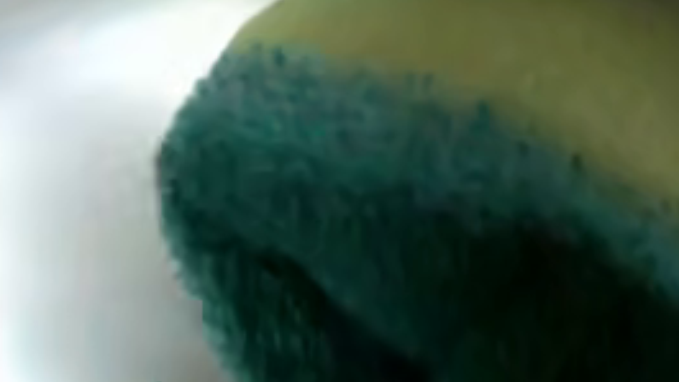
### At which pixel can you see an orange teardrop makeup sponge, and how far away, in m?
This image doesn't seem to have an orange teardrop makeup sponge in it.

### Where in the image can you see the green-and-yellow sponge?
[516, 234]

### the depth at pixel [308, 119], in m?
It's roughly 0.074 metres from the lens.

